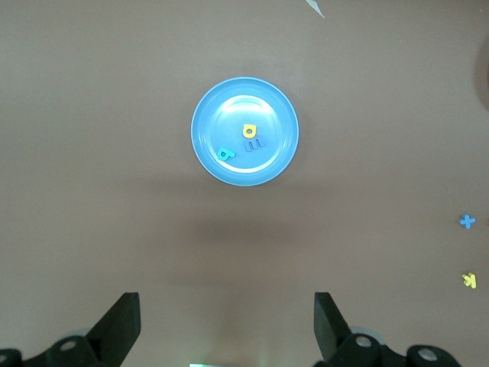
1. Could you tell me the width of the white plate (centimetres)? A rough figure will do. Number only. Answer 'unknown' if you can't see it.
unknown
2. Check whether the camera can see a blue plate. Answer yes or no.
Yes.
